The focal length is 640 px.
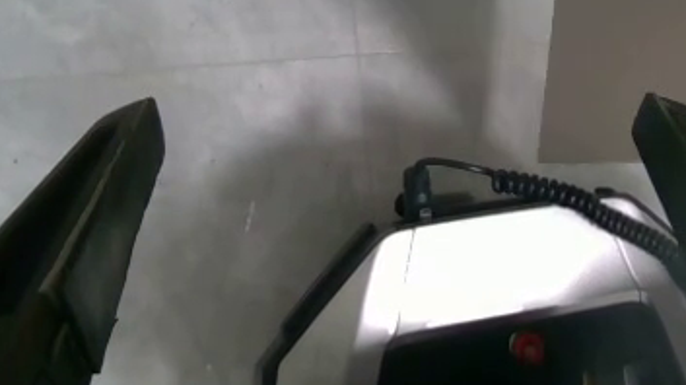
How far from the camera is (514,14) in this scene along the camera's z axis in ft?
2.641

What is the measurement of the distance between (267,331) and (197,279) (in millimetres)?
106

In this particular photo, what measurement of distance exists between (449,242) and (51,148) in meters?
0.466

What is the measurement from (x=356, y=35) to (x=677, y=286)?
0.447 meters

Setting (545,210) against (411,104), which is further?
(411,104)

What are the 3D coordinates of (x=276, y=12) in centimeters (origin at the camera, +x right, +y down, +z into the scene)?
(-8.0, -21.7, 75.0)

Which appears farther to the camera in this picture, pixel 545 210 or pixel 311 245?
pixel 311 245

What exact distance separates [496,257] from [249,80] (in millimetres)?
368

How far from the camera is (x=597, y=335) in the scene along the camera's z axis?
0.579 m

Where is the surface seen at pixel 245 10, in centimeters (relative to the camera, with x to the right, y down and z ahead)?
(-11.7, -21.7, 74.4)

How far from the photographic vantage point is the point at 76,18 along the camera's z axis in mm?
715

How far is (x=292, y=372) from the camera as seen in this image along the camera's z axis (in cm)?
54.8

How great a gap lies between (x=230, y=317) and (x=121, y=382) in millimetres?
145

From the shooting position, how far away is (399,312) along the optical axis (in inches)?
21.53

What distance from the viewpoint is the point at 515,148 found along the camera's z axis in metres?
0.819

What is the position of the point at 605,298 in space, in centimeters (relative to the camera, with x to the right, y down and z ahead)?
(23.9, 9.6, 57.7)

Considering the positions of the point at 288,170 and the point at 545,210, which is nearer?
the point at 545,210

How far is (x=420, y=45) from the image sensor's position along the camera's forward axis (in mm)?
787

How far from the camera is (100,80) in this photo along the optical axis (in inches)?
28.57

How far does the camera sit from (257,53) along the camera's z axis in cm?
75.1

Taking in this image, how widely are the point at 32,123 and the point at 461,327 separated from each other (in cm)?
52.3
